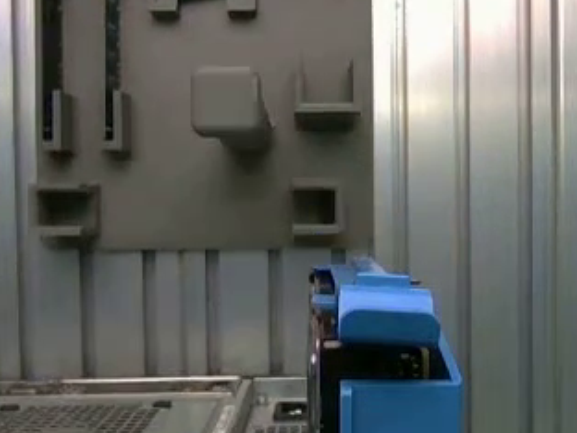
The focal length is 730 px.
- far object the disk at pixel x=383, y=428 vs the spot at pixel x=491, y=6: The spot at pixel x=491, y=6
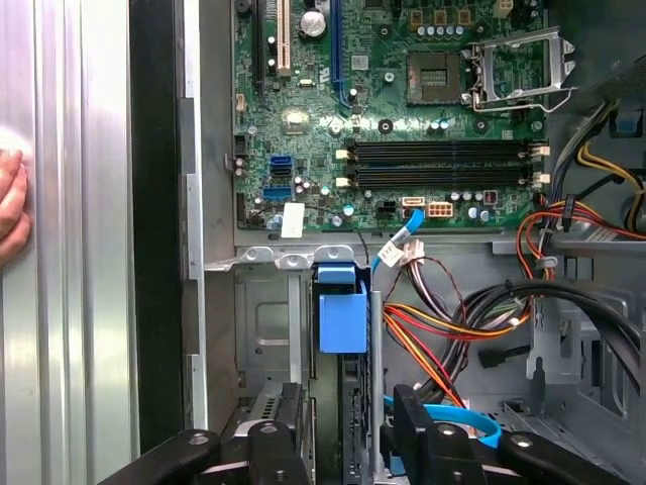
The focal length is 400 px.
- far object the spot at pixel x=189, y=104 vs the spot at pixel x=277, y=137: The spot at pixel x=277, y=137
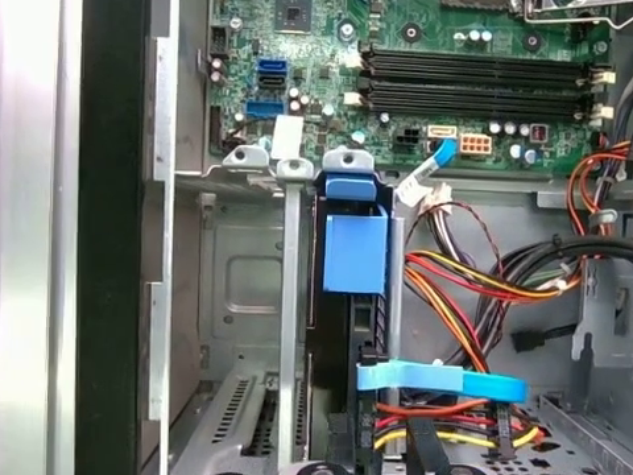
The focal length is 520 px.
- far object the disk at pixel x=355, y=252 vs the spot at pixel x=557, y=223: The spot at pixel x=557, y=223
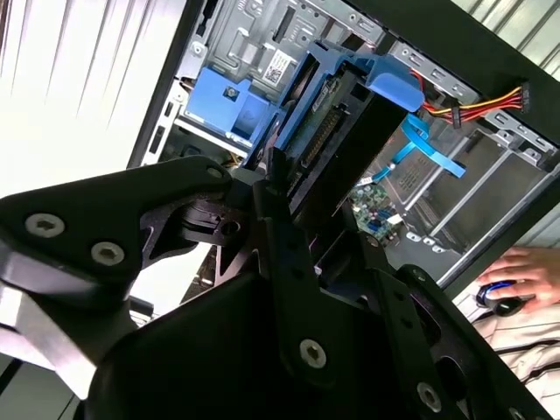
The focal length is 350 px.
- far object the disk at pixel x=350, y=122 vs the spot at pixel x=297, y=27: The spot at pixel x=297, y=27
